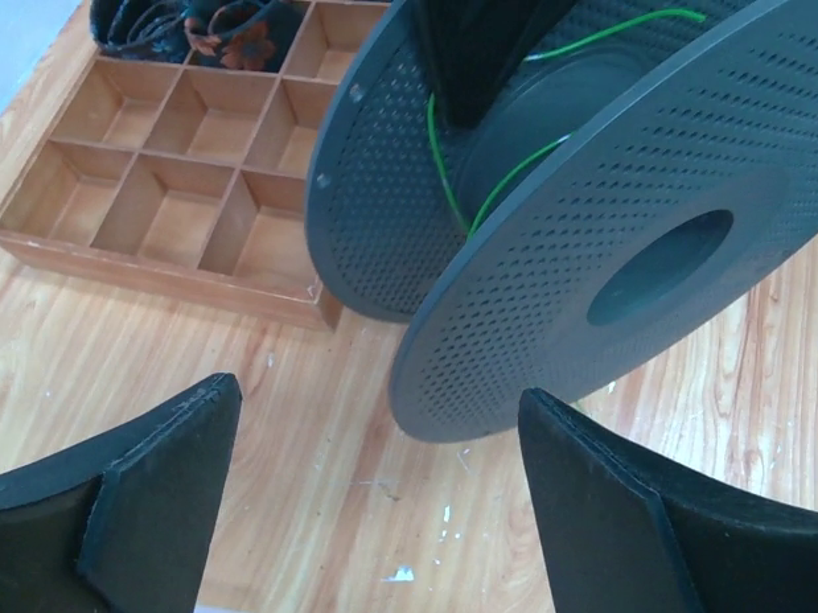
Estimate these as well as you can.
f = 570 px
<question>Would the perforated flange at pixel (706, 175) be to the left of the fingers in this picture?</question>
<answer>no</answer>
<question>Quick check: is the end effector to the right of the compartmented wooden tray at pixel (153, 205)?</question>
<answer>yes</answer>
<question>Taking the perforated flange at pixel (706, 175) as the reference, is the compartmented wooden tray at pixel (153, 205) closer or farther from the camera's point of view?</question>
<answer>farther</answer>
